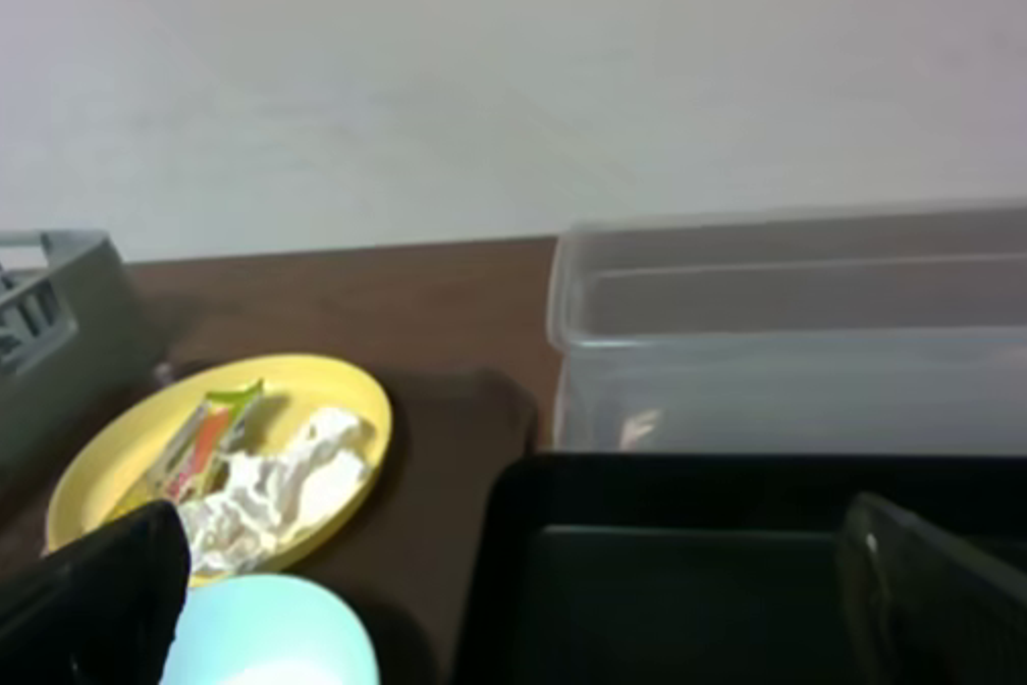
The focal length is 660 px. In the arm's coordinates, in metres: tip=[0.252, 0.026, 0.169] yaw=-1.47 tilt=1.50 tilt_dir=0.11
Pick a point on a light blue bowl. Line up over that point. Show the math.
Light blue bowl: pixel (267, 630)
Going straight down, the gripper lands: below the image
Offset right in the image: about -0.116 m
Offset up in the image: about 0.105 m
Image right, in the arm's axes = (cos(yaw), sin(yaw)) = (cos(-1.47), sin(-1.47)) = (0.101, -0.995)
Image up, in the arm's axes = (-sin(yaw), cos(yaw)) = (0.995, 0.101)
Move = offset right * image right + offset up * image up = -0.116 * (0.101, -0.995) + 0.105 * (0.995, 0.101) = (0.093, 0.126) m
New position = tip + move = (0.252, 0.026) + (0.093, 0.126) = (0.345, 0.152) m
Length of the move = sqrt(0.093^2 + 0.126^2) = 0.157 m
Lined up to begin with (within 0.02 m)? 0.157 >= 0.02, so no
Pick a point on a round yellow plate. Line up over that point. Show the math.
Round yellow plate: pixel (312, 382)
Going straight down, the gripper lands: below the image
Offset right in the image: about -0.147 m
Offset up in the image: about 0.291 m
Image right, in the arm's axes = (cos(yaw), sin(yaw)) = (cos(-1.47), sin(-1.47)) = (0.101, -0.995)
Image up, in the arm's axes = (-sin(yaw), cos(yaw)) = (0.995, 0.101)
Move = offset right * image right + offset up * image up = -0.147 * (0.101, -0.995) + 0.291 * (0.995, 0.101) = (0.275, 0.176) m
New position = tip + move = (0.252, 0.026) + (0.275, 0.176) = (0.527, 0.202) m
Length of the move = sqrt(0.275^2 + 0.176^2) = 0.326 m
Lined up to begin with (within 0.02 m)? 0.326 >= 0.02, so no
